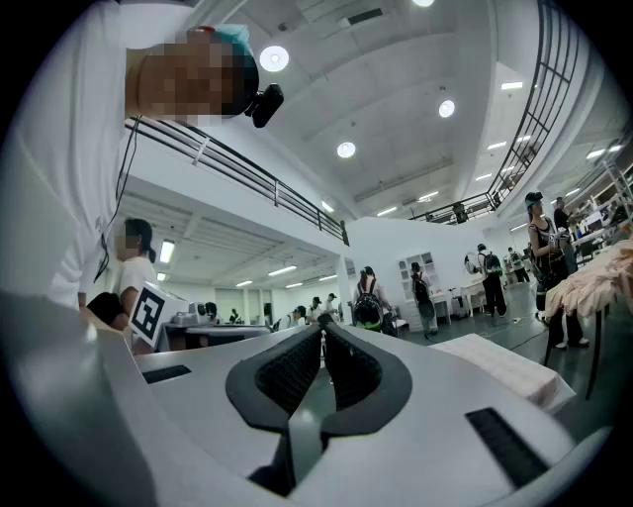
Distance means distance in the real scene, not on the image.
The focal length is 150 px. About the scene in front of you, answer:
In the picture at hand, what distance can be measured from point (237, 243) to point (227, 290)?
14.003 ft

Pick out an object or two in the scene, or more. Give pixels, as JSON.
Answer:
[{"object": "covered table", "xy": [503, 360]}]

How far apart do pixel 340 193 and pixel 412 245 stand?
12.130 feet

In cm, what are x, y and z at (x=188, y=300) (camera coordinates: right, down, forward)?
(-536.4, 190.4, 456.6)

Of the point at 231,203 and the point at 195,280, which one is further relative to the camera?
the point at 195,280

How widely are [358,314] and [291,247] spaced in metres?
2.124

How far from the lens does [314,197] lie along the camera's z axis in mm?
4585

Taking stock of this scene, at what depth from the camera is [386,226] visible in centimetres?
435.3

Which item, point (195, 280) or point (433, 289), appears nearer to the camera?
point (433, 289)

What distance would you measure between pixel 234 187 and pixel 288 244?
63.38 inches

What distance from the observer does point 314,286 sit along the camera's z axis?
691.8cm

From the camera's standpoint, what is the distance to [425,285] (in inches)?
110.23

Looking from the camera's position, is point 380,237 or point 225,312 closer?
point 380,237

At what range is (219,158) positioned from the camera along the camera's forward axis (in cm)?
185.3

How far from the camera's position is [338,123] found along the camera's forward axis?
3.694 m

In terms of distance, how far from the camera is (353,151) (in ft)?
12.095

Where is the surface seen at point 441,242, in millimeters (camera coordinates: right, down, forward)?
(3180, -279, 3442)

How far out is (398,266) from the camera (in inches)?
152.82
